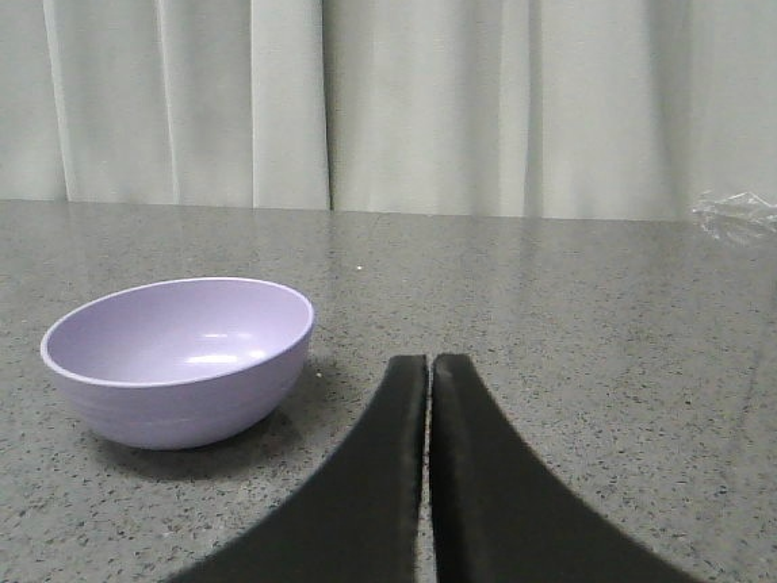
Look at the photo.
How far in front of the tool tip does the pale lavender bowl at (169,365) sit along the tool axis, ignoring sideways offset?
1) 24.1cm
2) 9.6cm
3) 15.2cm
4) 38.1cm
1
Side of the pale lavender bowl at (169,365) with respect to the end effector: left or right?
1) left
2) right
1
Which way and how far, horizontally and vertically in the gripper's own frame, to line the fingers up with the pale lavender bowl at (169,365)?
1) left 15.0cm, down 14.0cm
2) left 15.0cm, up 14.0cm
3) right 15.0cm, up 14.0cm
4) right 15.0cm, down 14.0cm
1
